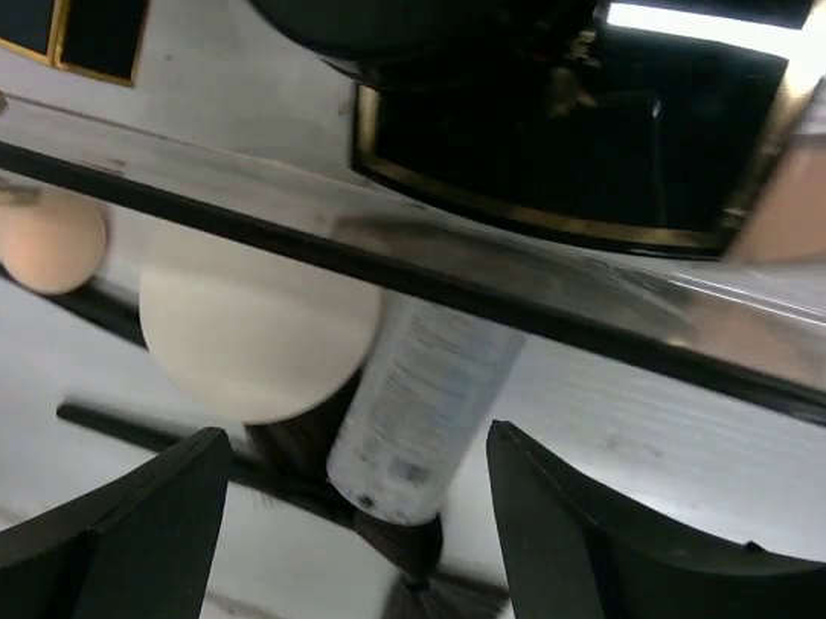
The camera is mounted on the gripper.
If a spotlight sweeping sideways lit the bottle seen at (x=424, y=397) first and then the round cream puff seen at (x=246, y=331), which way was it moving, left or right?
left
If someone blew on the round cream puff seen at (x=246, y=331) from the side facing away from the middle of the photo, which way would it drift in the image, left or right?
right
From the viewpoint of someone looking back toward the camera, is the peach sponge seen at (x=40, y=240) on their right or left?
right
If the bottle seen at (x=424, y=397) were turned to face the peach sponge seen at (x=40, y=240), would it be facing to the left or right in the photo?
left
